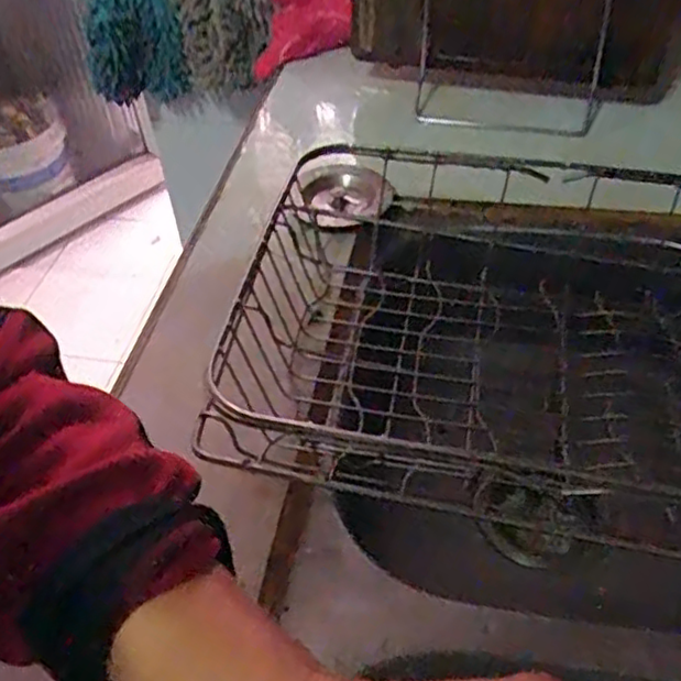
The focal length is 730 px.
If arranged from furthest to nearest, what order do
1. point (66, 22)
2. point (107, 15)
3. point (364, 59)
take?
point (66, 22)
point (107, 15)
point (364, 59)

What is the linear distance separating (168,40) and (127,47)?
0.063 metres

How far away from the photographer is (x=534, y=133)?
0.647 metres

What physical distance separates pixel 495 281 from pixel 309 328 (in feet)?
0.445

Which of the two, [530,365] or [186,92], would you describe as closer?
[530,365]

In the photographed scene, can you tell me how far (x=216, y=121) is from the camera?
100.9 centimetres

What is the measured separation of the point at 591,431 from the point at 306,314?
19.8cm

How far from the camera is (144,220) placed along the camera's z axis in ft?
6.029

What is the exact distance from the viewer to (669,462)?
39.3cm

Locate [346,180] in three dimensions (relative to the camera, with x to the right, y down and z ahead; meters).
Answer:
(0.004, -0.129, 0.592)

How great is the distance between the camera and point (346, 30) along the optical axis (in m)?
0.743

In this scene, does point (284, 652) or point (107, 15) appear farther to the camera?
point (107, 15)

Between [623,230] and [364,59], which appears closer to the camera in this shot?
[623,230]

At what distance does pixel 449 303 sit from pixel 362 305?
2.39 inches

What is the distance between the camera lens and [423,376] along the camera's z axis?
46.2 centimetres

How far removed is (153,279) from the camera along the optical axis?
1.879 m

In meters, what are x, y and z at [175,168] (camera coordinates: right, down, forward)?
(-0.254, -0.264, 1.126)

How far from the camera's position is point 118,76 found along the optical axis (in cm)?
99.7

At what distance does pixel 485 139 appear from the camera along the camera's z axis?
2.162 feet

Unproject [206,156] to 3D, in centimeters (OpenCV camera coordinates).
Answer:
(-19.5, -26.6, 106.2)

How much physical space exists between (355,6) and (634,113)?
281 mm

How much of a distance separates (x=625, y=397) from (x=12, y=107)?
5.478 ft

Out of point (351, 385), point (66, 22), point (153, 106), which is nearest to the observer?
point (351, 385)
